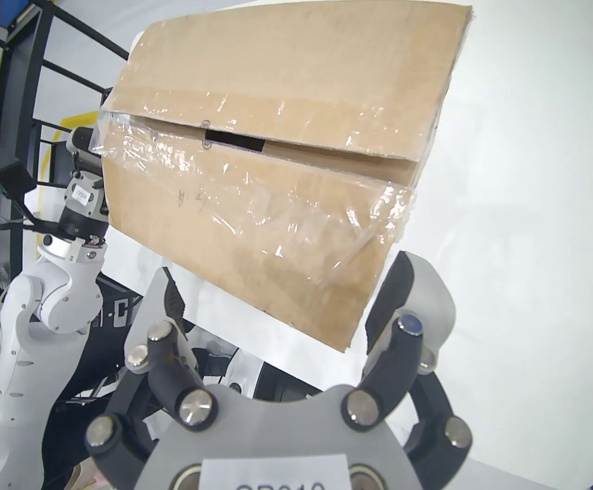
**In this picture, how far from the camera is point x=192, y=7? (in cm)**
122.5 centimeters.

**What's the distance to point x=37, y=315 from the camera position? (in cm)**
27.3 centimeters.

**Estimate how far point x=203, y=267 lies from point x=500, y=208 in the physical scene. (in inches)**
13.3 inches.

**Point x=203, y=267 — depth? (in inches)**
8.6 inches.

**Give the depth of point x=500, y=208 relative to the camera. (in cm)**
24.7 centimeters.

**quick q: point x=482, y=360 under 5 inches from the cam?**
No.

